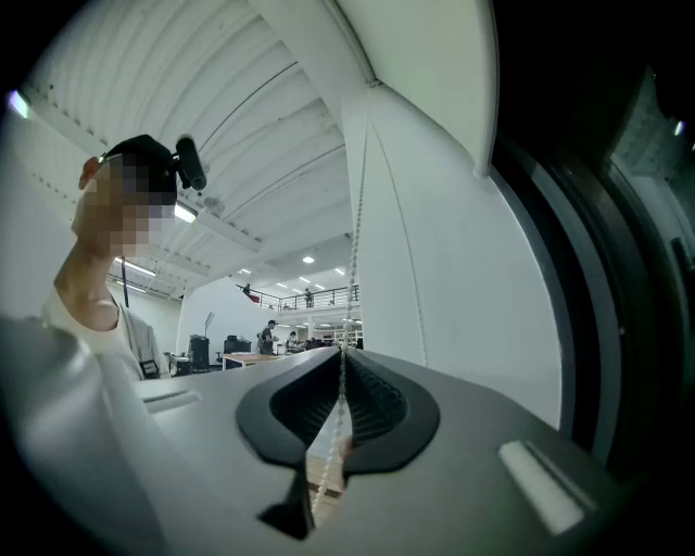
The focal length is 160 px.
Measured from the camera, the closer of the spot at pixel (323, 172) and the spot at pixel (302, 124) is the spot at pixel (302, 124).
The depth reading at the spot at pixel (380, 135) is 0.33 m.
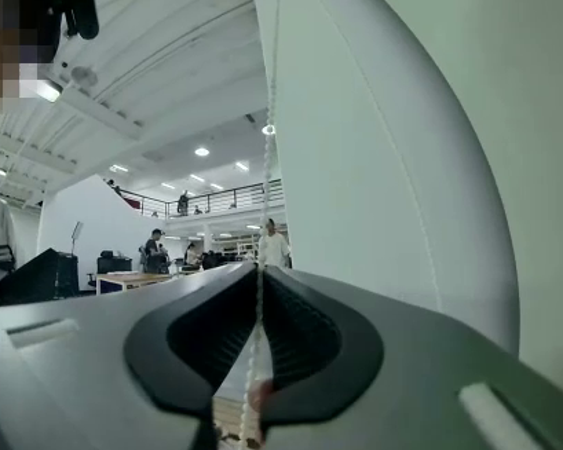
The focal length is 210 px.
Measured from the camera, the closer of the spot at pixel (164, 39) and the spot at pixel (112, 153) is the spot at pixel (164, 39).
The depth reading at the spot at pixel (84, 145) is 2.00 m.
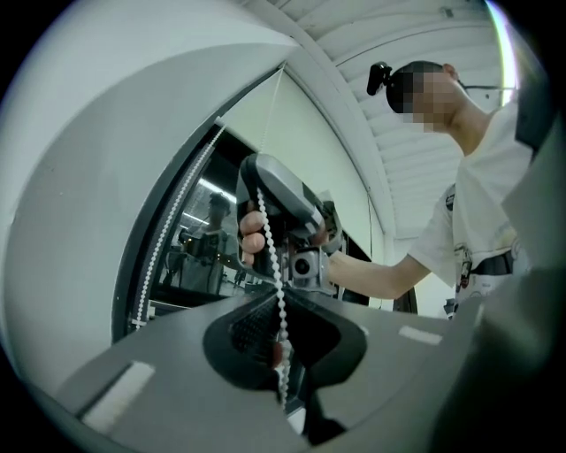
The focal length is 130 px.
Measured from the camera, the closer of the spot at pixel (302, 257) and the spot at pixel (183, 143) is the spot at pixel (302, 257).
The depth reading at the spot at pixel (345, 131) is 1.06 m.
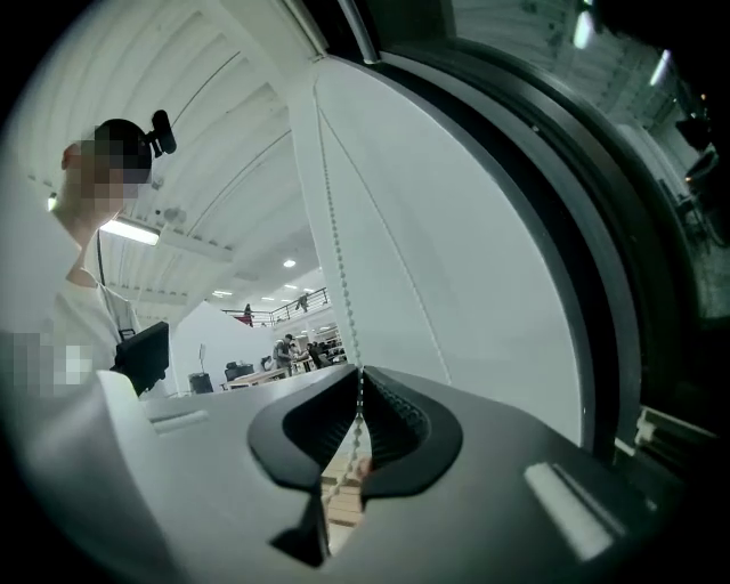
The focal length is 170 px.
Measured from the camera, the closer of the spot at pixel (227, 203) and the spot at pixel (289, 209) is the spot at pixel (227, 203).
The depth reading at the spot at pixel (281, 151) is 1.17 m.
